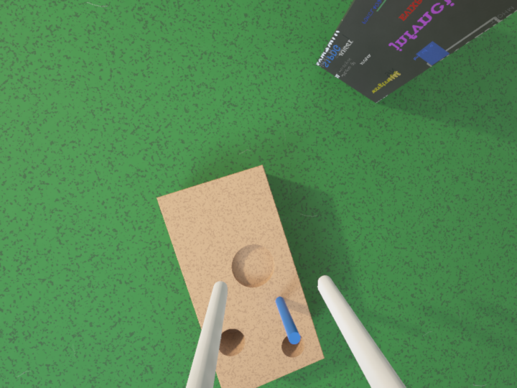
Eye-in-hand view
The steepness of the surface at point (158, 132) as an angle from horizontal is 0 deg.
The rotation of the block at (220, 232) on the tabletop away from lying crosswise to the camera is 72 deg.
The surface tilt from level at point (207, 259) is 0 deg.
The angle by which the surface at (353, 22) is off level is 90 deg.
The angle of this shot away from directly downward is 6 deg.
